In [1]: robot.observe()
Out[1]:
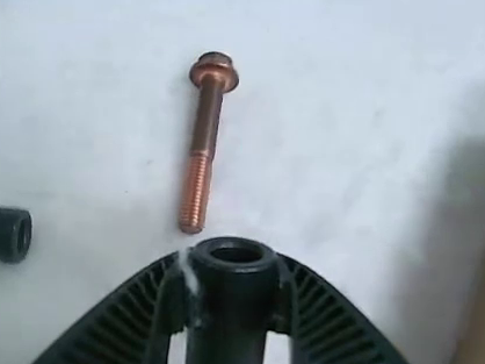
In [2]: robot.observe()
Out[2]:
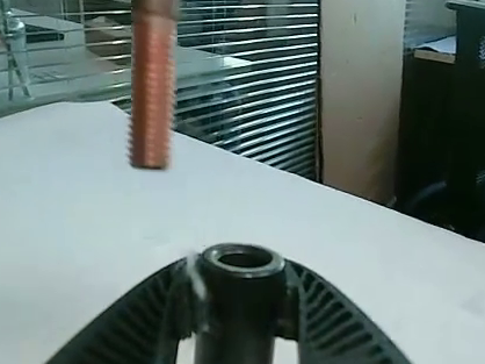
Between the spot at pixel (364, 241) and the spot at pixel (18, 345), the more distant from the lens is the spot at pixel (364, 241).
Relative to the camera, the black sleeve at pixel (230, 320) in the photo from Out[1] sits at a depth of 120 millimetres.
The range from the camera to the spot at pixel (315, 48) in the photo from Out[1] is 253 millimetres.
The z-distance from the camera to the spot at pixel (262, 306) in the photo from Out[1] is 122 millimetres.
